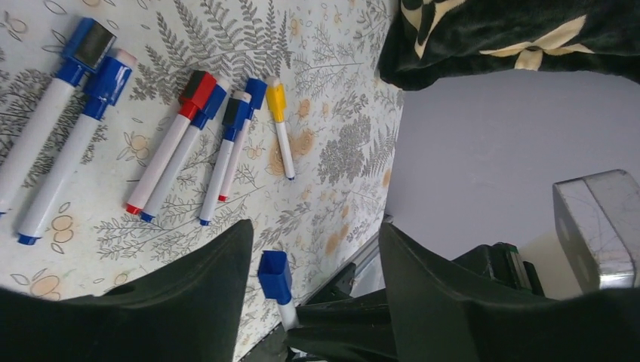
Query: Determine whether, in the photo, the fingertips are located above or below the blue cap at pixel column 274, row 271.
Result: above
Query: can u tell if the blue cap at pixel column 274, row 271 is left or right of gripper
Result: left
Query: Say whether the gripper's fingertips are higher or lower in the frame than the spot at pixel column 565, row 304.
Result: higher
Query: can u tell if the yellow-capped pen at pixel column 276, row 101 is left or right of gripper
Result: left
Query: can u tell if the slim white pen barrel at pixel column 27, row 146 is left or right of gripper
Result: left
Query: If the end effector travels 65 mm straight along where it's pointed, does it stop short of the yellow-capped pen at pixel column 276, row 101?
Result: yes
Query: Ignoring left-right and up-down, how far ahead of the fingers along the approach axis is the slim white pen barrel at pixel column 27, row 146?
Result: 2.9 cm
